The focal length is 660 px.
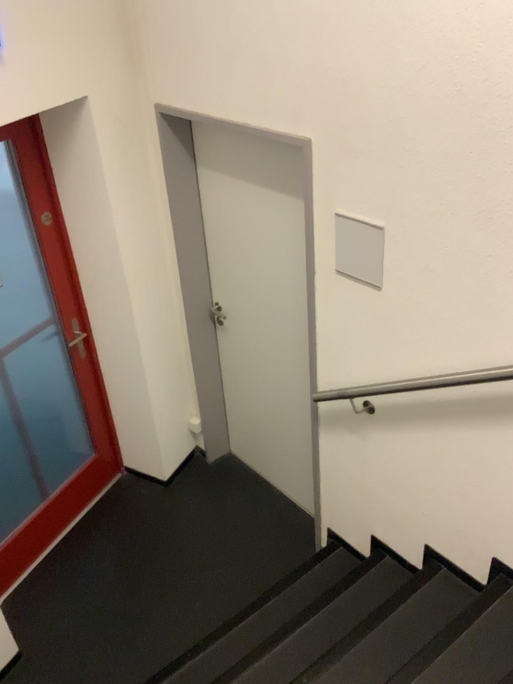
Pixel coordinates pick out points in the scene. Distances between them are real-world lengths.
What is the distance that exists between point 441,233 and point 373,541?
151 centimetres

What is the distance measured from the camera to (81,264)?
3139mm

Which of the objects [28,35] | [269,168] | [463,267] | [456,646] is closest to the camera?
[463,267]

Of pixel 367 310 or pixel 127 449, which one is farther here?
pixel 127 449

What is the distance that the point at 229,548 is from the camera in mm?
3316

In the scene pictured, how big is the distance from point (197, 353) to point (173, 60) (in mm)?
1530

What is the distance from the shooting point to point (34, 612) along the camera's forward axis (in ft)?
10.0

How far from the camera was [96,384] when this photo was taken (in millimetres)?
3506

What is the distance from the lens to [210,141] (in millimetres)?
2900

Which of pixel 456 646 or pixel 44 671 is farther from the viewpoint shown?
pixel 44 671

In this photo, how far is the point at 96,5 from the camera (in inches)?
101

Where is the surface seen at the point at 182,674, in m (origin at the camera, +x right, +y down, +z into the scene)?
(-0.29, 1.31, 2.58)

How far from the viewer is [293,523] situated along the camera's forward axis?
3419mm

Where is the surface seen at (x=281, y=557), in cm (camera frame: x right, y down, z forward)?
(12, 106, 324)

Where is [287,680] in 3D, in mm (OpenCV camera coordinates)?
(105, 1146, 2217)

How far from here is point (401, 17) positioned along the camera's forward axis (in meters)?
1.77

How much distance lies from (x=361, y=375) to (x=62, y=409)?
182cm

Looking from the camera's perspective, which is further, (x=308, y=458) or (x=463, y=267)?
(x=308, y=458)

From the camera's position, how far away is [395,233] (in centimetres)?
208

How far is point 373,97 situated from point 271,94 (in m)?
0.46

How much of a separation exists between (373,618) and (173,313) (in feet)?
5.88

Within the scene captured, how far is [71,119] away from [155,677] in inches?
90.9

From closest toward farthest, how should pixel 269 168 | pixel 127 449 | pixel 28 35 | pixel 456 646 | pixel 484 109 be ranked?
pixel 484 109
pixel 456 646
pixel 28 35
pixel 269 168
pixel 127 449
